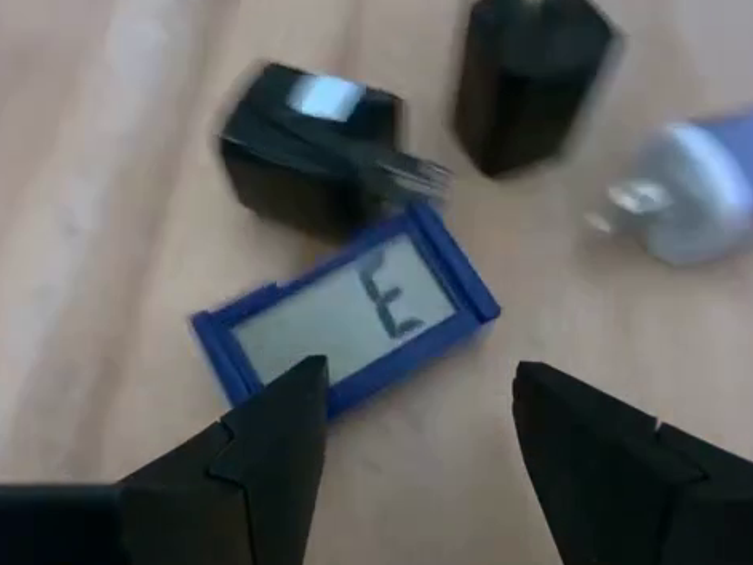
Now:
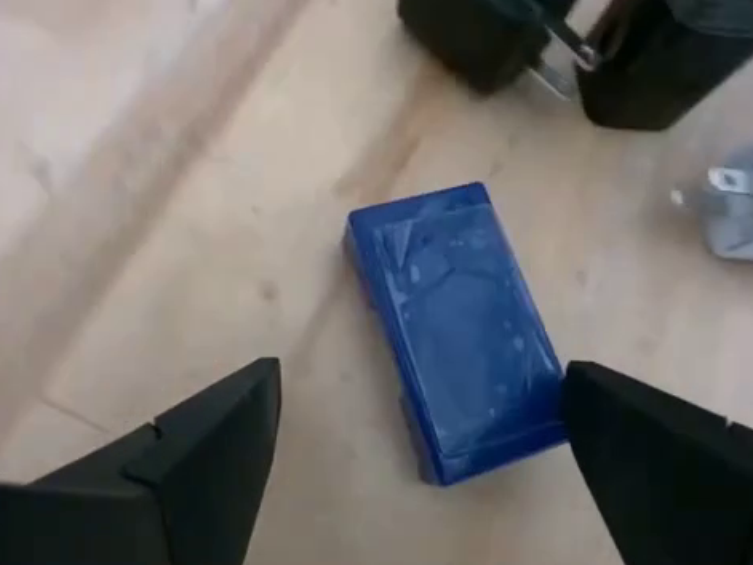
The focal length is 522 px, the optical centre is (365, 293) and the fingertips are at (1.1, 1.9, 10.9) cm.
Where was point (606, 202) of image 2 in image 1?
[538, 246]
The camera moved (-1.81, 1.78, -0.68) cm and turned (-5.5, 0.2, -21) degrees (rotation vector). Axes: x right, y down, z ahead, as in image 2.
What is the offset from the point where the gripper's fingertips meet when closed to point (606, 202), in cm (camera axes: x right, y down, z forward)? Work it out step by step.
In image 1: (538, 246)
Lens distortion: small
Without the rotation = (538, 246) rotated by (5.5, -0.2, 21) degrees = (552, 262)
Shift in y = 262 - 202 = 60 px
Pixels from centre = 262 - 293 = -31 px
Depth = (focal length * move down - pixels from centre * move ahead) / shift = (522 * 1.78 - (-31) * (-0.68)) / 60 = (929.16 - 21.08) / 60 = 908.08 / 60 = 15.1 cm
Right of the camera = (x - centre x) * depth / focal length = (606 - 365) * 15.1 / 522 = 7.0 cm
Down from the camera = (y - centre y) * depth / focal length = (202 - 293) * 15.1 / 522 = -2.6 cm
Offset = (right, down, depth) - fingertips = (7.0, -2.6, 15.1) - (1.1, 1.9, 10.9) = (5.9, -4.5, 4.2) cm
Between the fingers? no
